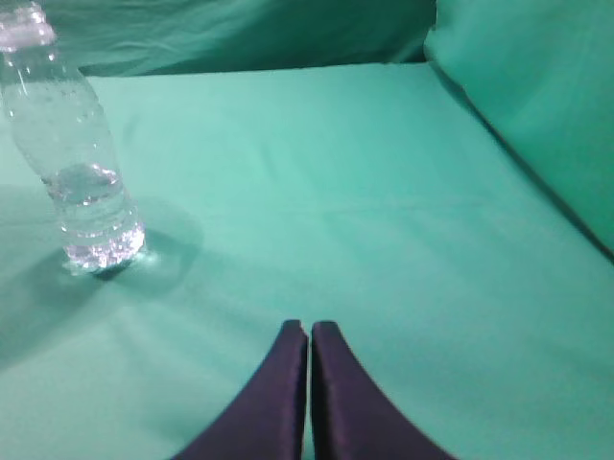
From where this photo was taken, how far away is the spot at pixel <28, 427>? I'd say 24.5 centimetres.
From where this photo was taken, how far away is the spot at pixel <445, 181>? I'd say 39.6 centimetres.
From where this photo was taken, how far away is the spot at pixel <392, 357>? I'd say 26.1 centimetres.
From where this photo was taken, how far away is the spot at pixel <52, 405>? I'd say 25.4 centimetres.
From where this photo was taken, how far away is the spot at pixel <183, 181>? I'd say 42.9 centimetres.
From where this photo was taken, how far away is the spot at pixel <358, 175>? I'd say 41.5 centimetres.
